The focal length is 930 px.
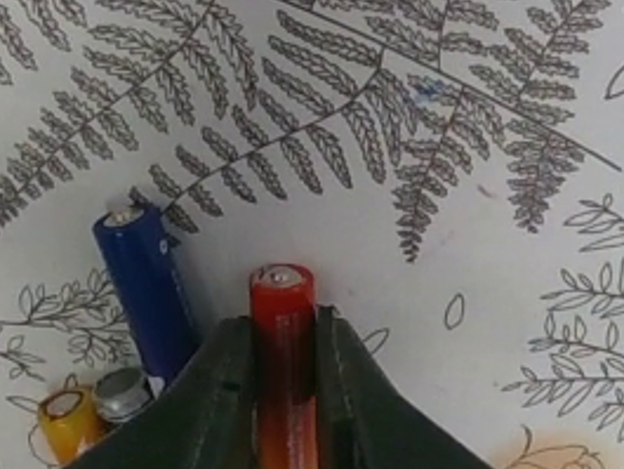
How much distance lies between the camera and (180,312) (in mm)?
142

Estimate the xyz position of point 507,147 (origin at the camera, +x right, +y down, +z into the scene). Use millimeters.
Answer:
(29, -13, 140)

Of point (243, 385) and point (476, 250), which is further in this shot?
point (476, 250)

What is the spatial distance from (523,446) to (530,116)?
0.197 feet

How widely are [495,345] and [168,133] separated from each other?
2.50 inches

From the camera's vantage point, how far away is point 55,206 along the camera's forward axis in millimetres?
144

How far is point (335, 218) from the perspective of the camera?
0.144 m

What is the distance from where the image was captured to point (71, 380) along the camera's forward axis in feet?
0.515

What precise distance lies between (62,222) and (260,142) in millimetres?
34

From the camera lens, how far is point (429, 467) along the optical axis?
0.286 feet

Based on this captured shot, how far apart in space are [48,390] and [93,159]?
0.044 metres

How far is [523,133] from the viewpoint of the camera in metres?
0.138

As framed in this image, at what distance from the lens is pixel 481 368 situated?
0.156 meters

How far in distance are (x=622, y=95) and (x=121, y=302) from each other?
8.1cm

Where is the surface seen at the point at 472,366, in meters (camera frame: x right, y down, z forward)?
(0.027, 0.022, 0.156)

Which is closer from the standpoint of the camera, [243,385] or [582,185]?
[243,385]

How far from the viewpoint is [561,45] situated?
0.133 meters

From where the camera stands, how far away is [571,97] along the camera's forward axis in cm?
13.6

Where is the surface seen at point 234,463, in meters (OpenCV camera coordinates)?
(-0.010, 0.028, 0.115)

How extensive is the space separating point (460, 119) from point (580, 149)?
19 mm
